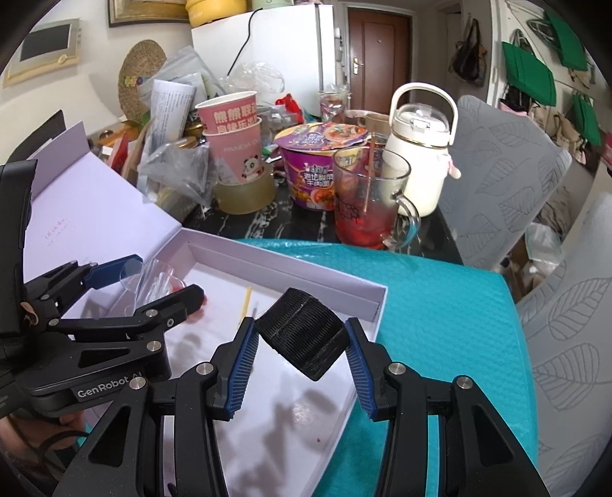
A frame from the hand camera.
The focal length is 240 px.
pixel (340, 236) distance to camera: 29.5 cm
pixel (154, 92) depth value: 30.6 cm
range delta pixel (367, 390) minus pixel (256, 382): -10.8 cm
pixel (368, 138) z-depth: 28.1 cm
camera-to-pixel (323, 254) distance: 27.0 cm
